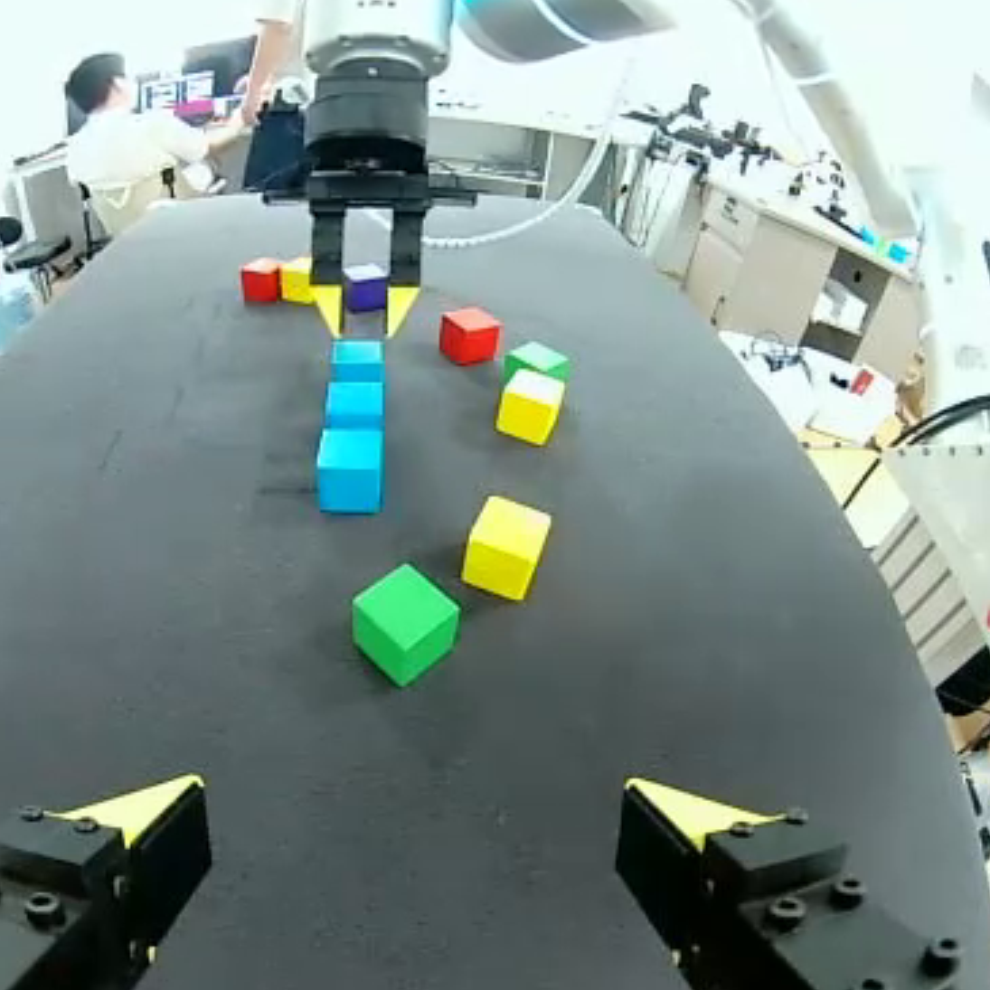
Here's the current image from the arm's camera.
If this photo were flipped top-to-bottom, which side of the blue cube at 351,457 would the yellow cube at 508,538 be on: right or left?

Right.

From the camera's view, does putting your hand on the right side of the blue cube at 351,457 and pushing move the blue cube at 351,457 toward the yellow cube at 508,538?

No.

